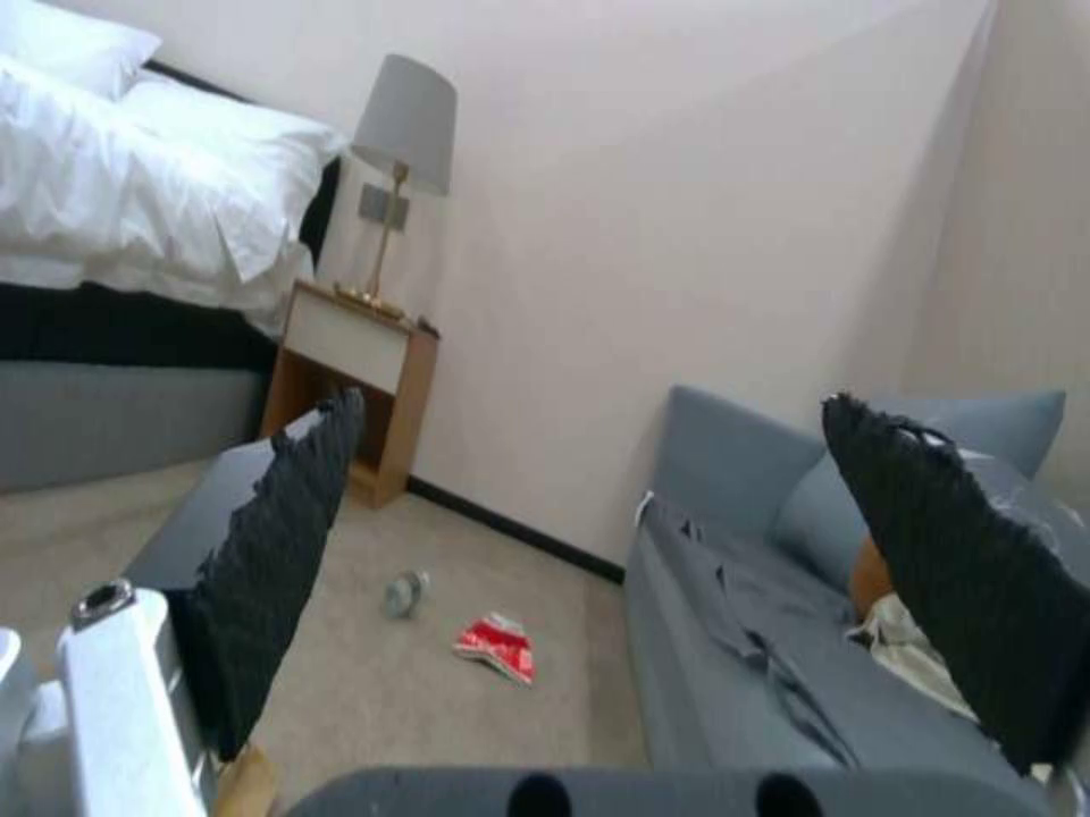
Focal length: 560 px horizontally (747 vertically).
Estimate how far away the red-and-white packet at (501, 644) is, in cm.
114.3
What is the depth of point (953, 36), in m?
1.912
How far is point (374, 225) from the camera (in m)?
2.060
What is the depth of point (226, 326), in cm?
155.5
